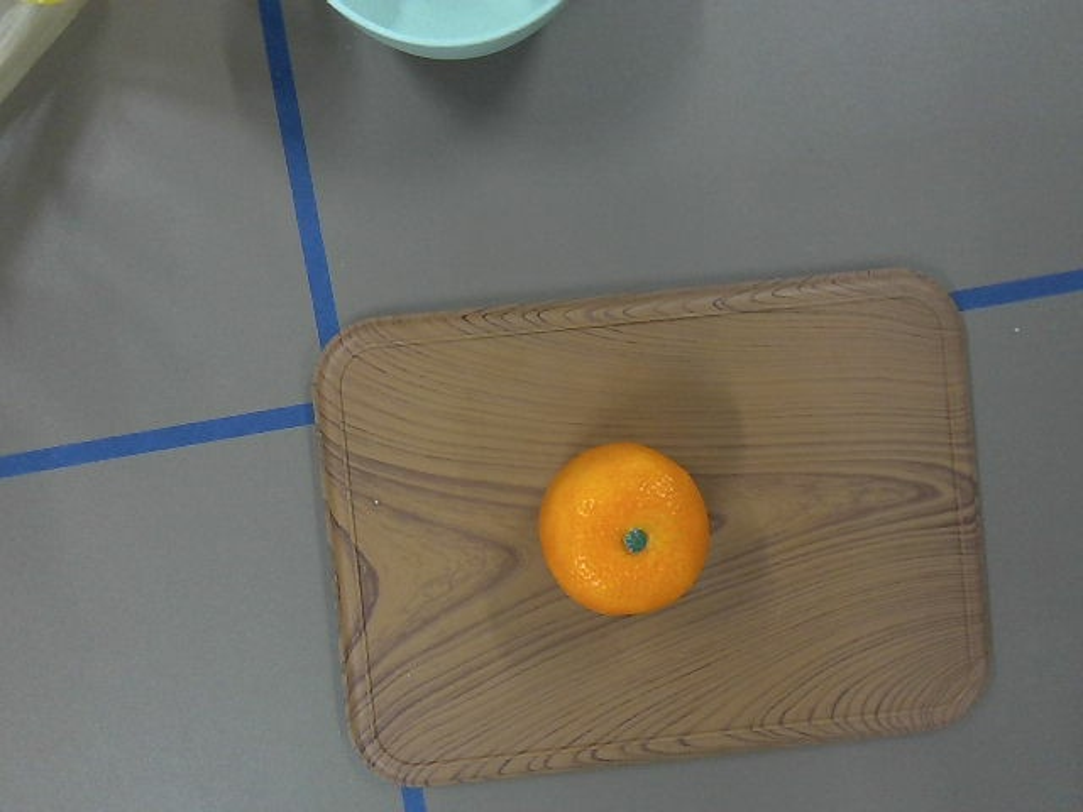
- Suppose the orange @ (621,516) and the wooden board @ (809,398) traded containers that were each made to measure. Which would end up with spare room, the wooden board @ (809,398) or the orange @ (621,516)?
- the orange
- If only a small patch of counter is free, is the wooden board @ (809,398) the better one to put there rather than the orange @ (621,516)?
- no
